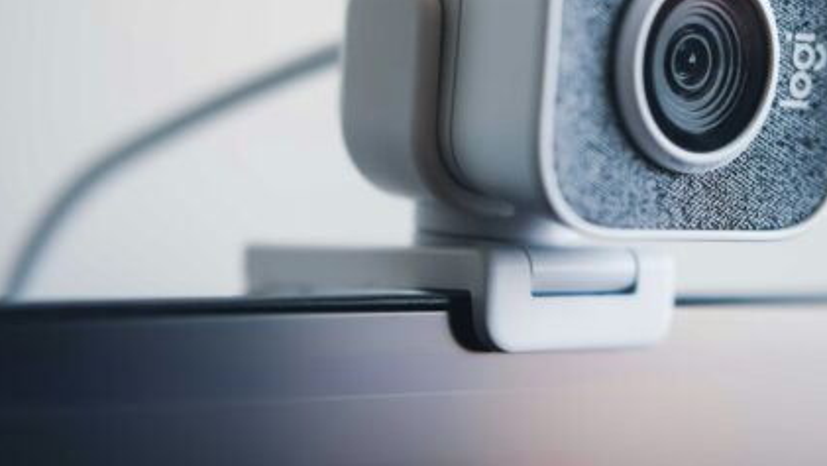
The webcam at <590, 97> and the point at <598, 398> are 5.3 centimetres apart.
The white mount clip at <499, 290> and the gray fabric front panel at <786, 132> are 4.6 centimetres apart.
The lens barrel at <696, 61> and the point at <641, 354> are 4.7 centimetres apart.
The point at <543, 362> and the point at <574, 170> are 3.9 centimetres apart.
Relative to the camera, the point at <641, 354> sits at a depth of 34.9 centimetres.
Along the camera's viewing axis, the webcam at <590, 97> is 31.5 centimetres out.
